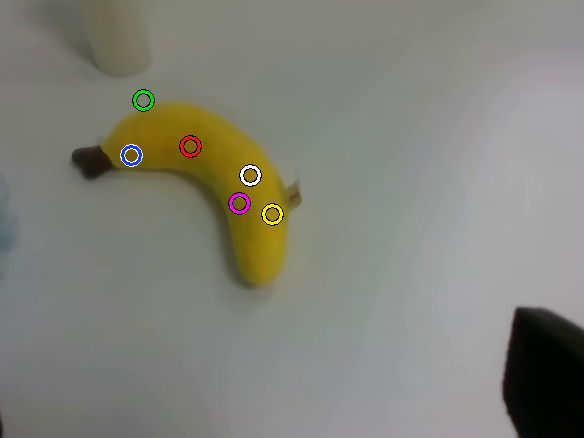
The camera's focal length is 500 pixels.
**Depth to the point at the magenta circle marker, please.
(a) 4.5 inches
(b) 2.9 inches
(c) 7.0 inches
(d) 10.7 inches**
(d) 10.7 inches

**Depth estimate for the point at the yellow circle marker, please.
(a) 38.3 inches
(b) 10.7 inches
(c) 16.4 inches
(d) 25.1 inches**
(b) 10.7 inches

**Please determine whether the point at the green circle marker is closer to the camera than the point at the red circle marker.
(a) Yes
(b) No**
(b) No

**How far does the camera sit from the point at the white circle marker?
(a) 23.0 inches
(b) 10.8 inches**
(b) 10.8 inches

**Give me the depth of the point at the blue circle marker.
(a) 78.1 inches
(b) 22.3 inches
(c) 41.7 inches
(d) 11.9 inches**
(d) 11.9 inches

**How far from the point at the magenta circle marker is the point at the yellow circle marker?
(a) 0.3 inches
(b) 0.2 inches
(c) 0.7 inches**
(c) 0.7 inches

